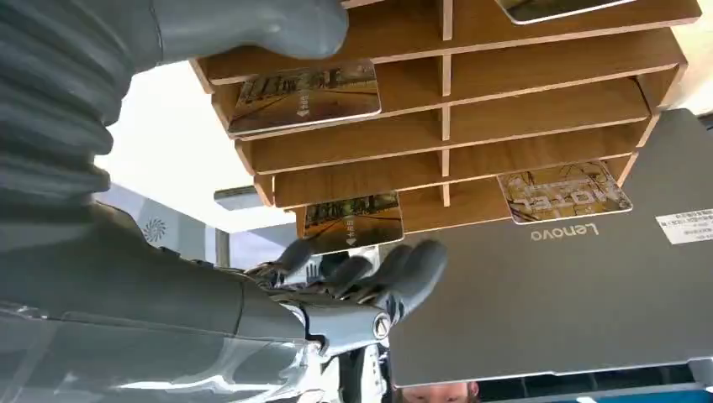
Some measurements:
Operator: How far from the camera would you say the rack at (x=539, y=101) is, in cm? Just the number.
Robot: 18.1
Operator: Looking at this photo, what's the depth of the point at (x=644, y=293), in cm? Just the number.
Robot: 30.1
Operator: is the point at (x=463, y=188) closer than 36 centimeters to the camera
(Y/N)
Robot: Y.
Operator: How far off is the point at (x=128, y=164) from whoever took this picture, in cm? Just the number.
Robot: 39.2
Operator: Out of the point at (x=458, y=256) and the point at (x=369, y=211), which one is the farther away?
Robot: point at (x=458, y=256)
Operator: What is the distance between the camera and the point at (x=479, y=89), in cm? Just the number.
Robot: 16.2
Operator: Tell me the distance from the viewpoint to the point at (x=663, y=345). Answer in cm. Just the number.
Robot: 27.9
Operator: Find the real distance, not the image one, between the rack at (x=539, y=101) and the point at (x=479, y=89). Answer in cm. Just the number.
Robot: 4.2
